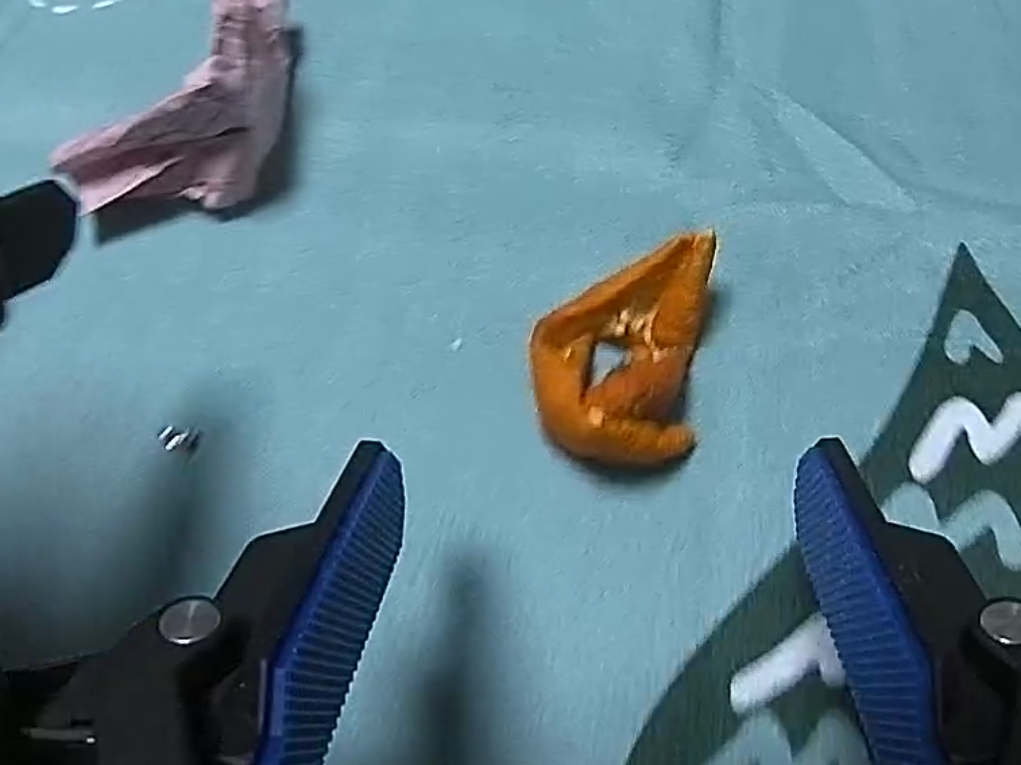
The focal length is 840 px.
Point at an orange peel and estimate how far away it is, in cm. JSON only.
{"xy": [627, 356], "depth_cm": 16.1}
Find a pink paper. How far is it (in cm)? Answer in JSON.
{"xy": [223, 114], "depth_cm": 17.9}
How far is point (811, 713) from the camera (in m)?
0.129
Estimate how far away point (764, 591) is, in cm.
14.3
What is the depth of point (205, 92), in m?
0.174
